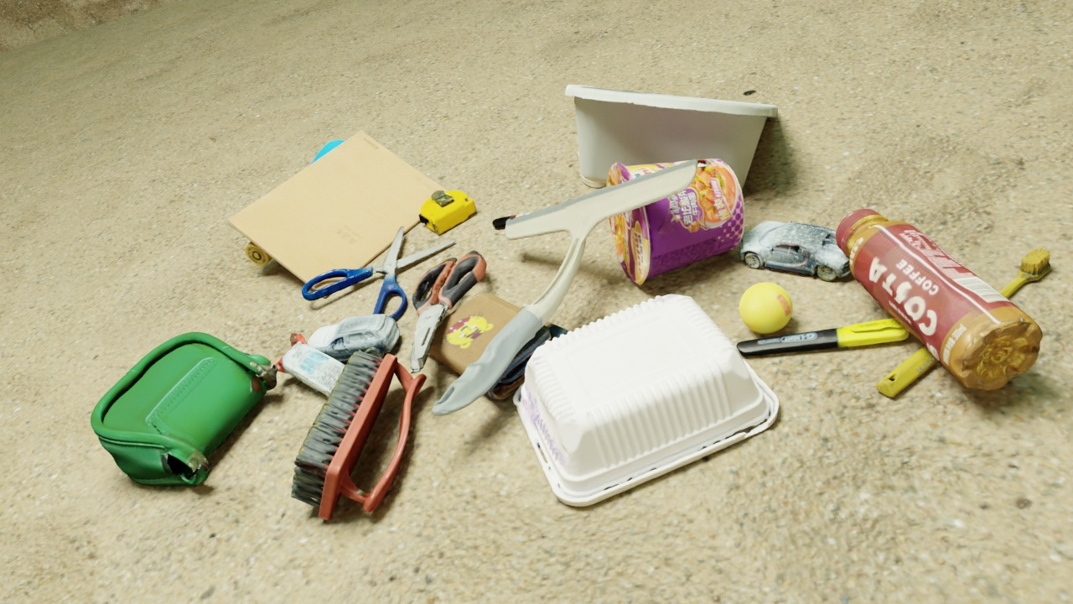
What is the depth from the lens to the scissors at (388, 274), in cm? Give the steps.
Opposite edges: (303, 296), (455, 241)
True span across the line of sight ≈ 17.0 cm
Apparent span = sqrt((455 - 303)^2 + (296 - 241)^2) = 162 px
Focal length ≈ 770 px
Depth = focal length * true span / apparent span = 770 * 17.0 / 162 = 80.8 cm
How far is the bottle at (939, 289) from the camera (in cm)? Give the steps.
Opposite edges: (851, 213), (1020, 373)
True span across the line of sight ≈ 16.6 cm
Apparent span = sqrt((1020 - 851)^2 + (373 - 213)^2) = 233 px
Depth = focal length * true span / apparent span = 770 * 16.6 / 233 = 54.9 cm
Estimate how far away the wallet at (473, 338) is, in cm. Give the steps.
Opposite edges: (441, 321), (523, 379)
True span across the line of sight ≈ 8.7 cm
Apparent span = sqrt((523 - 441)^2 + (379 - 321)^2) = 100 px
Depth = focal length * true span / apparent span = 770 * 8.7 / 100 = 67.0 cm
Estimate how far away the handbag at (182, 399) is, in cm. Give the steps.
Opposite edges: (225, 343), (127, 475)
True span across the line of sight ≈ 14.3 cm
Apparent span = sqrt((225 - 127)^2 + (475 - 343)^2) = 164 px
Depth = focal length * true span / apparent span = 770 * 14.3 / 164 = 67.1 cm
